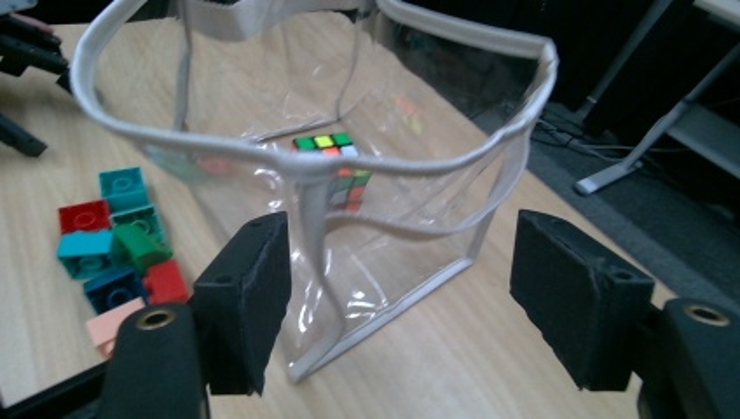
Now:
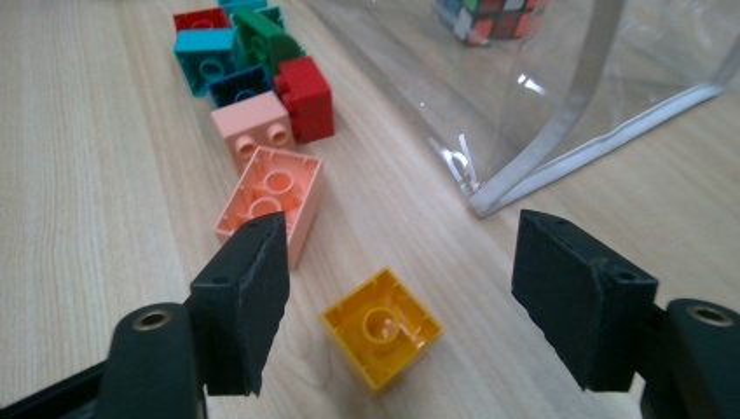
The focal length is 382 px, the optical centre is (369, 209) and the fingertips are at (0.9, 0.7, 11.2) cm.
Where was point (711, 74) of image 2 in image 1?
[465, 252]
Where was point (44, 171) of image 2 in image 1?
out of view
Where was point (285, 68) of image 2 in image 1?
[152, 273]
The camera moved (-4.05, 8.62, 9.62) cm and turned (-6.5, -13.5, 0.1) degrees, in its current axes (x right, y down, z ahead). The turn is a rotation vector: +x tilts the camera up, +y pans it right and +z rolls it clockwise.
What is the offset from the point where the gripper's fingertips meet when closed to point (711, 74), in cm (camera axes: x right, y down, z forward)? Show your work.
In image 1: (465, 252)
Lens distortion: small
Corrected for the turn = (465, 252) rotated by (6.5, 13.5, -0.1) degrees = (568, 210)
Shift in x = 568 - 711 = -143 px
Pixels from centre = 568 - 369 = 199 px
Depth = (focal length * move right - pixels from centre * move ahead) / shift = (382 * (-4.05) - 199 * 9.62) / (-143) = (-1547.1 - 1914.38) / (-143) = -3461.48 / (-143) = 24.2 cm
Right of the camera ≈ 21.9 cm
Down from the camera ≈ -8.7 cm
From the fingertips = (right, down, depth) - fingertips = (21.9, -8.7, 24.2) - (0.9, 0.7, 11.2) = (21.0, -9.4, 13.0) cm
Between the fingers? no
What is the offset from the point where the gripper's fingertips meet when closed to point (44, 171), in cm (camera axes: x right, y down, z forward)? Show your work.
In image 1: out of view, so can't triangulate
Estimated depth ≈ 19.4 cm
Right of the camera ≈ -16.7 cm
Down from the camera ≈ -1.9 cm
From the fingertips = (right, down, depth) - fingertips = (-16.7, -1.9, 19.4) - (0.9, 0.7, 11.2) = (-17.6, -2.6, 8.2) cm
Between the fingers? no
